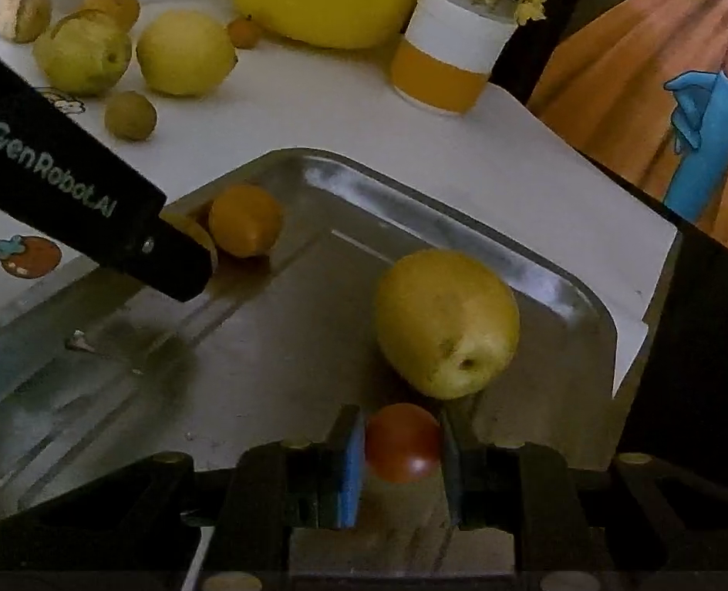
What distance separates the yellow pear located at 447,322 from the camera? -> About 18.5 centimeters
How far is the small red fruit located at 402,443 from where the picture was taken? -> About 13.5 centimeters
Which lies at a shorter distance from the camera: the spot at 4,6 or the spot at 679,321? -> The spot at 4,6
